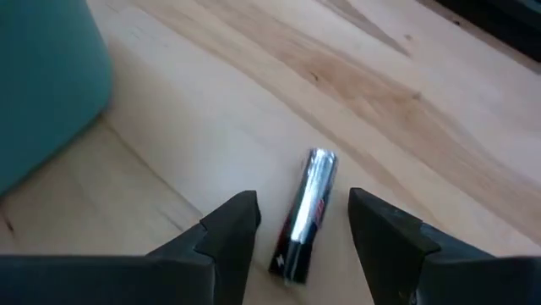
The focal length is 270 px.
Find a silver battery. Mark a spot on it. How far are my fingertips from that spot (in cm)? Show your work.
Where the fingertips would meet: at (301, 200), depth ~ 10.9 cm
Silver battery: at (305, 215), depth ~ 10.2 cm
Ahead = object depth - fingertip depth = 10.2 - 10.9 = -0.7 cm
Right of the fingertips ~ 0.1 cm
Down from the fingertips ~ 0.4 cm
Straight-line distance = sqrt(ahead**2 + right**2 + down**2) = sqrt((-0.7)**2 + 0.1**2 + 0.4**2) = 0.8 cm
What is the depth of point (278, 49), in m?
0.131
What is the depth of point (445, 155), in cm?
12.0
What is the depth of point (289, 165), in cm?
11.2
